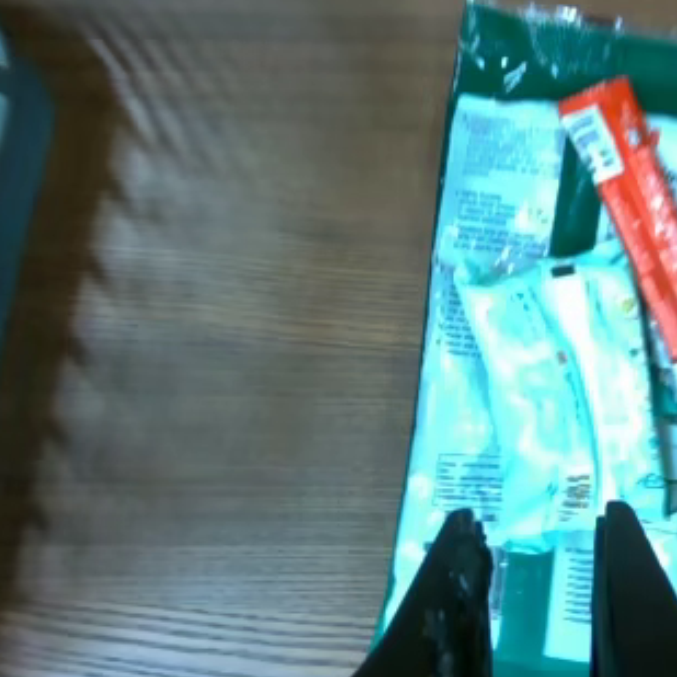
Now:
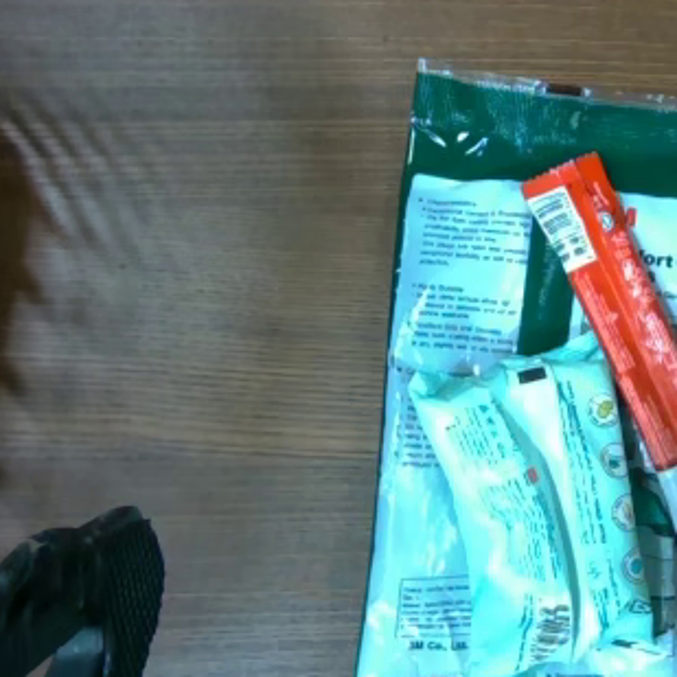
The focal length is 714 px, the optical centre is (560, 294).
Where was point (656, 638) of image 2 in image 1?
[667, 516]
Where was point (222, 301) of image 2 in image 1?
[283, 205]
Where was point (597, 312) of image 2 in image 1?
[622, 218]
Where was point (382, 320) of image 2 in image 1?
[426, 226]
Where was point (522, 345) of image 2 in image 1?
[553, 249]
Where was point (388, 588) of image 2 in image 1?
[427, 462]
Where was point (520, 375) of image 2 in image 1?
[552, 271]
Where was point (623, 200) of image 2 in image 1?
[648, 121]
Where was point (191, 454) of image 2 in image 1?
[253, 341]
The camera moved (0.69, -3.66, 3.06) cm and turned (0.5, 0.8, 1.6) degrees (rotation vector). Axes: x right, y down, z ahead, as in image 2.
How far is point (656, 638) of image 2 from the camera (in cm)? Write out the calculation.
Same point in image 1: (667, 516)
Lens distortion: small
Corrected for the turn = (667, 516) rotated by (-0.5, -0.8, -1.6) degrees = (663, 519)
Parallax in y = 519 − 638 = -119 px
Pixels from centre = 519 − 294 = 225 px
Depth = (focal length × move down − pixels from centre × move ahead) / parallax = (714 × (-3.66) − 225 × 3.06) / (-119) = (-2613.24 − 688.5) / (-119) = -3301.74 / (-119) = 27.7 cm
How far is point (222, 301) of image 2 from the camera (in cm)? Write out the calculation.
Same point in image 1: (283, 205)
Lens distortion: small
Corrected for the turn = (283, 205) rotated by (-0.5, -0.8, -1.6) degrees = (269, 219)
Parallax in y = 219 − 301 = -82 px
Pixels from centre = 219 − 294 = -75 px
Depth = (focal length × move down − pixels from centre × move ahead) / parallax = (714 × (-3.66) − (-75) × 3.06) / (-82) = (-2613.24 − (-229.5)) / (-82) = -2383.74 / (-82) = 29.1 cm
